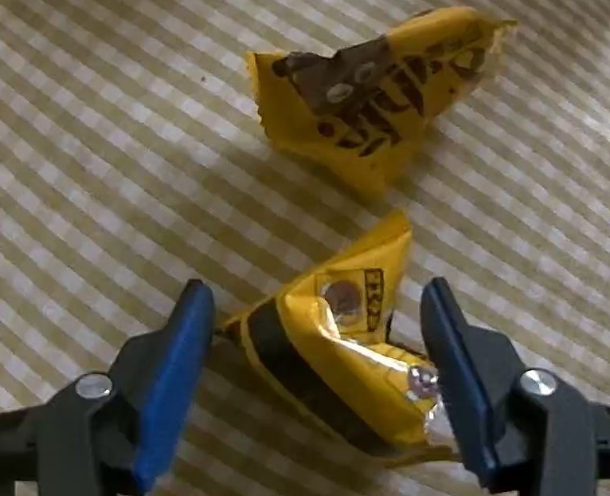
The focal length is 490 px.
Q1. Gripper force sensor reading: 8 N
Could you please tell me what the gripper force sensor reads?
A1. 8 N

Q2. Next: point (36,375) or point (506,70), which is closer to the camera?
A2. Point (36,375)

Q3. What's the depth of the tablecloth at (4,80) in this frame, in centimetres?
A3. About 13.1 cm

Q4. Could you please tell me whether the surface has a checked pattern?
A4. Yes, it does.

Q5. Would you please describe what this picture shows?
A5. Two yellow and brown snack-like packets lie on a beige and white checked cloth, with the two dark fingers of a gripper on either side of the nearer one.

